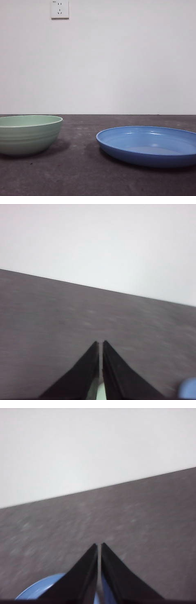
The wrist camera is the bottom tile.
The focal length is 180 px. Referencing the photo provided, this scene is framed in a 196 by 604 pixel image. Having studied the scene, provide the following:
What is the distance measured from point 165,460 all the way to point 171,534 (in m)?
0.353

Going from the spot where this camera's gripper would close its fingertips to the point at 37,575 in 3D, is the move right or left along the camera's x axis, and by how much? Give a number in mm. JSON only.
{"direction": "left", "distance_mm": 150}

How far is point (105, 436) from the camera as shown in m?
0.677

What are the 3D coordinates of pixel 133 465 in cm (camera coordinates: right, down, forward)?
(13.9, -15.9, 71.7)

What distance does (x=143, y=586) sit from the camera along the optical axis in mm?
73

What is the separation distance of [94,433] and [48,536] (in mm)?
401

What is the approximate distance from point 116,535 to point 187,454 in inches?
16.29

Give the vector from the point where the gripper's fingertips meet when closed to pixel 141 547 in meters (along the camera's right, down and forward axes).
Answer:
(0.100, 0.069, 0.311)

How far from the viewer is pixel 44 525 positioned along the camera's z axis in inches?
25.71

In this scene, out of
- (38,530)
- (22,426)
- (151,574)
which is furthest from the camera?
(22,426)

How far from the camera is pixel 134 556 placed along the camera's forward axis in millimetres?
418

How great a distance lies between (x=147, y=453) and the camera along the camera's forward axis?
2.254ft

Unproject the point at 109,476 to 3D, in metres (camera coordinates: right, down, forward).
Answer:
(0.048, -0.122, 0.758)

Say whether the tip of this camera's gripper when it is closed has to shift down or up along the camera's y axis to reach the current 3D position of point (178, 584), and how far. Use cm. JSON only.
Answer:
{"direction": "down", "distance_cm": 11.3}

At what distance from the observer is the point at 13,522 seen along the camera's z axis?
74.8 centimetres

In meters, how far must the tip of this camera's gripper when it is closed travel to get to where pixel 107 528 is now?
0.415

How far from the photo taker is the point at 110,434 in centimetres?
67.0

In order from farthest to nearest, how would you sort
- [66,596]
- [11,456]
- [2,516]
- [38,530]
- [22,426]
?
1. [2,516]
2. [11,456]
3. [22,426]
4. [38,530]
5. [66,596]

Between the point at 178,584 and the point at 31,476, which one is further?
the point at 31,476

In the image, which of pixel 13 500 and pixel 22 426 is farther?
pixel 13 500

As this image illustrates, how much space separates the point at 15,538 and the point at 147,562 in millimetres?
460

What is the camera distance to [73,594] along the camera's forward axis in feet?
0.225

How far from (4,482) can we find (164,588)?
79.1 centimetres

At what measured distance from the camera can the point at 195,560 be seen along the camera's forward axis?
0.364 meters

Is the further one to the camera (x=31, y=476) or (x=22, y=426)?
(x=31, y=476)

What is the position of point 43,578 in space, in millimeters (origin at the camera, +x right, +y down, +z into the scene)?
(-130, 173, 444)

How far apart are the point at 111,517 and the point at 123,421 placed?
338 millimetres
